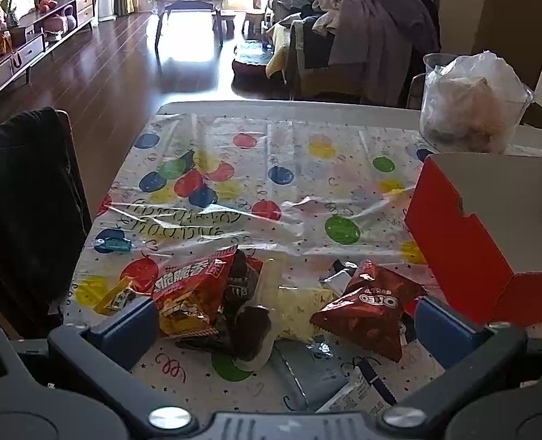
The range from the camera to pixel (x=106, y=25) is 409.0 cm.
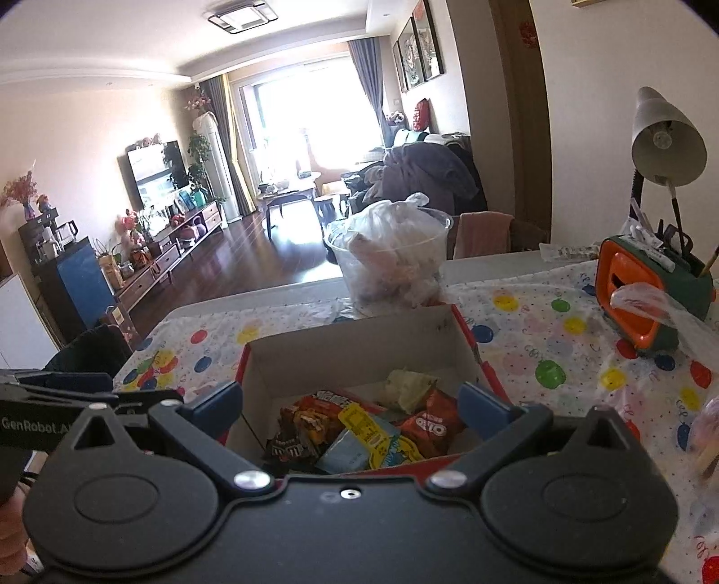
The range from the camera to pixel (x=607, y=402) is 33.1 cm.
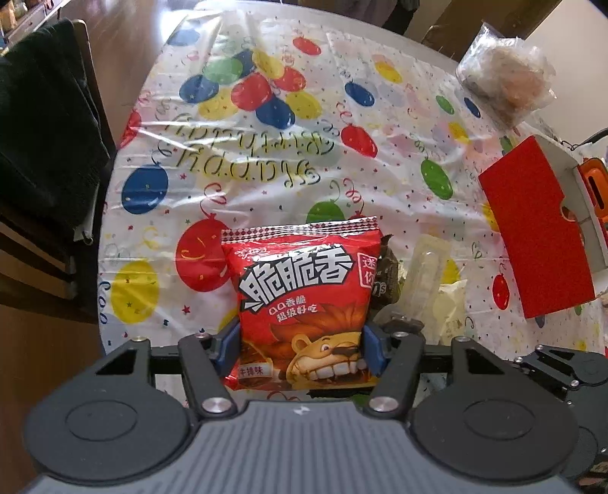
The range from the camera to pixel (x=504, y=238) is 30.4 cm.
